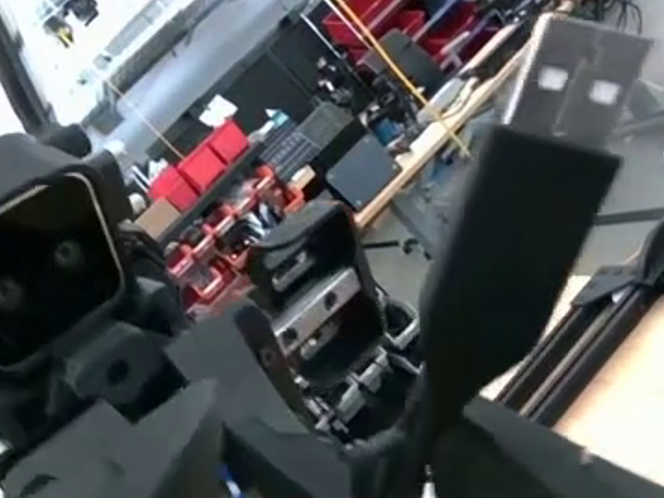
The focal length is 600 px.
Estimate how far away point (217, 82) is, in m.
4.103
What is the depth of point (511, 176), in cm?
6.9
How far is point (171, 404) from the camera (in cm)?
9.2
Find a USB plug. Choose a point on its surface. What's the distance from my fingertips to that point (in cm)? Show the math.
Where the fingertips would meet: pixel (318, 400), depth: about 10.9 cm
USB plug: pixel (583, 60), depth: about 6.6 cm
Forward = object depth - fingertip depth = 6.6 - 10.9 = -4.3 cm
Right of the fingertips: about 2.5 cm
Down from the fingertips: about -4.5 cm
Straight-line distance = sqrt(forward^2 + right^2 + down^2) = sqrt((-4.3)^2 + 2.5^2 + (-4.5)^2) = 6.7 cm
